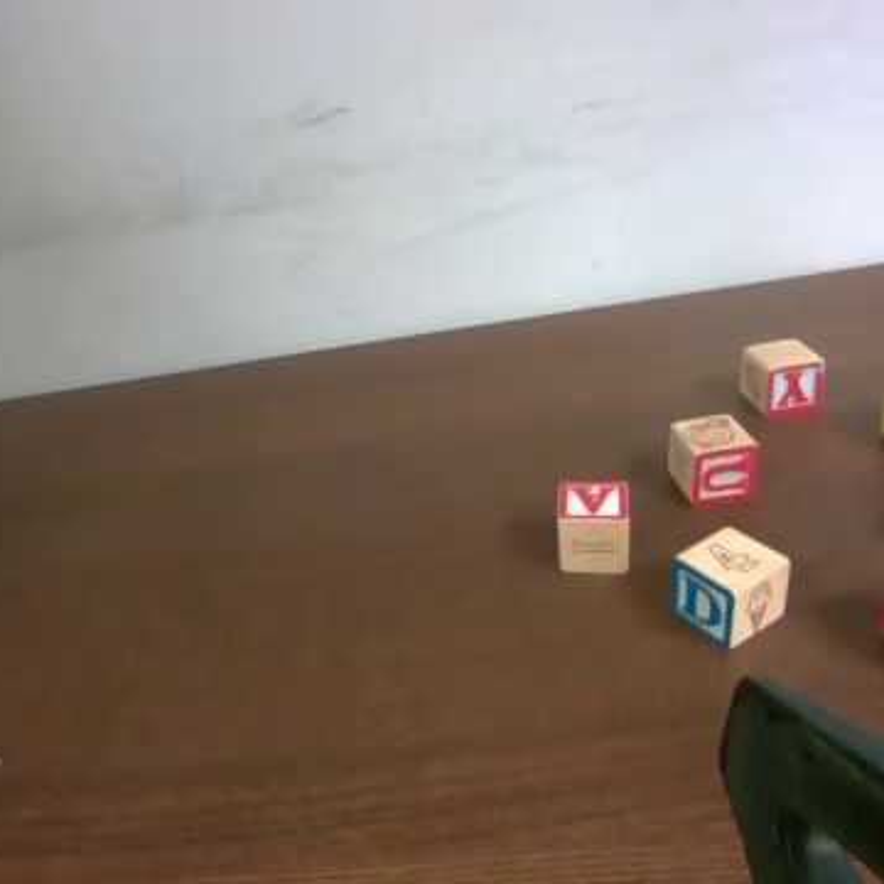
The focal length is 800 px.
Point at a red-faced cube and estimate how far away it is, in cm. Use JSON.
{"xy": [715, 453], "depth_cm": 37.4}
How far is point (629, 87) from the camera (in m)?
0.541
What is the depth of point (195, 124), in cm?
56.3
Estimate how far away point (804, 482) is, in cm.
39.0
